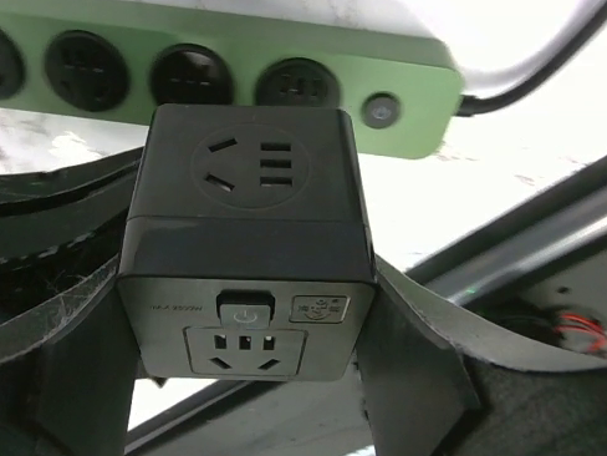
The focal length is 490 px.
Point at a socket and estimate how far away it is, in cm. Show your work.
Pixel: (229, 353)
Opposite edges: (189, 351), (303, 354)
Size in pixels = √((303 - 189)² + (354 - 351)²) = 114 px
Actual size ≈ 3.0 cm
Distance = focal length · actual size / size in pixels = 490 · 3.0 / 114 = 12.9 cm
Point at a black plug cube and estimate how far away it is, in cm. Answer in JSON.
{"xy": [246, 282], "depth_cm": 10.6}
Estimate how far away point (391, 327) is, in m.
0.100
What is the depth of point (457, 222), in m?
0.273
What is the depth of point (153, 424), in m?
0.443
